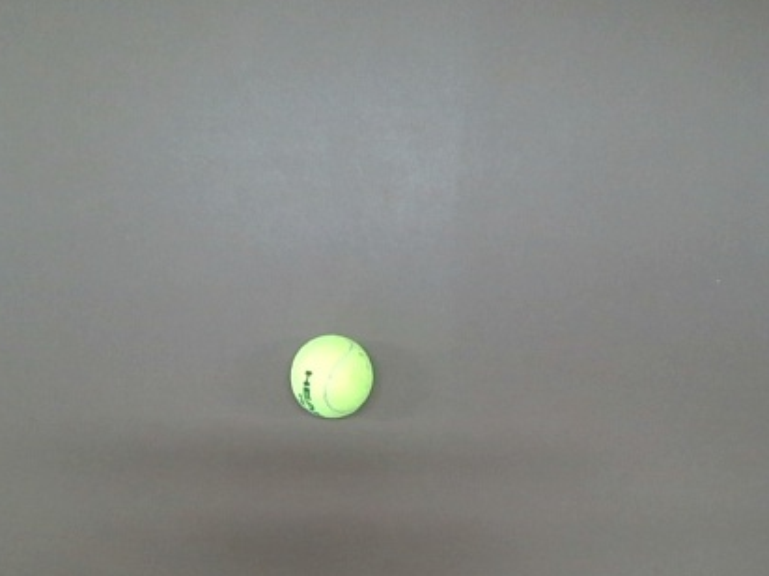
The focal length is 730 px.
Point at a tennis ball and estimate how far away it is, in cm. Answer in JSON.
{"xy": [329, 370], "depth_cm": 55.5}
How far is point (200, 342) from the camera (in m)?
0.61
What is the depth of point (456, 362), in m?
0.61
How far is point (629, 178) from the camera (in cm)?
58.9
